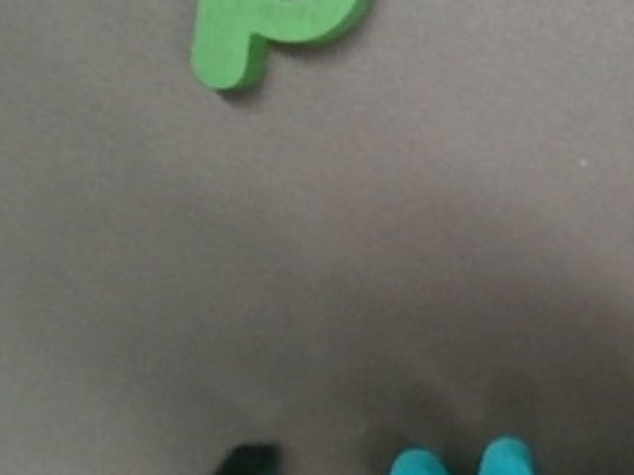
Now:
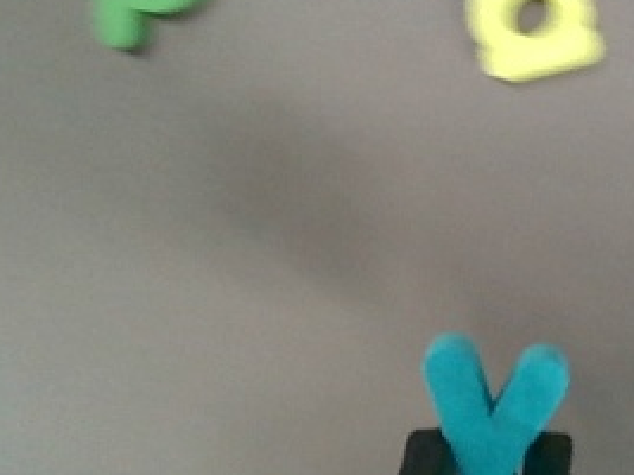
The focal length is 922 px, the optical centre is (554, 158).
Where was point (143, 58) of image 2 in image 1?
[256, 104]
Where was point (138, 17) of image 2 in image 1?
[259, 46]
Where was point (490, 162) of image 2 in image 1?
out of view
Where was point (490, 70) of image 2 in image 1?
out of view
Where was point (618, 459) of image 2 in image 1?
out of view
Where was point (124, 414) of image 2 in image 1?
out of view
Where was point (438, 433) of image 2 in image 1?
on the gripper
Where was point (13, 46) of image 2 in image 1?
[65, 69]
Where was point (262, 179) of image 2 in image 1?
[403, 296]
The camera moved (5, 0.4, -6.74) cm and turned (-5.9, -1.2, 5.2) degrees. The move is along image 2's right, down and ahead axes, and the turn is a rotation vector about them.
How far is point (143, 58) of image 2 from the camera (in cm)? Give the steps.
In image 1: (256, 104)
Lens distortion: small
With the camera's turn undone = (256, 104) rotated by (5.9, 1.2, -5.2) degrees = (266, 35)
Parallax in x = 266 − 143 = 123 px
Pixels from centre = 266 − 554 = -288 px
Depth = (focal length × move right − pixels from centre × move ahead) / parallax = (922 × 5 − (-288) × (-6.74)) / 123 = (4610 − 1941.12) / 123 = 2668.88 / 123 = 21.7 cm
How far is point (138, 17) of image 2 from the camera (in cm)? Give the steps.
In image 1: (259, 46)
Lens distortion: small
With the camera's turn undone = (259, 46) rotated by (5.9, 1.2, -5.2) degrees = (262, -24)
Parallax in x = 262 − 138 = 124 px
Pixels from centre = 262 − 554 = -292 px
Depth = (focal length × move right − pixels from centre × move ahead) / parallax = (922 × 5 − (-292) × (-6.74)) / 124 = (4610 − 1968.08) / 124 = 2641.92 / 124 = 21.3 cm
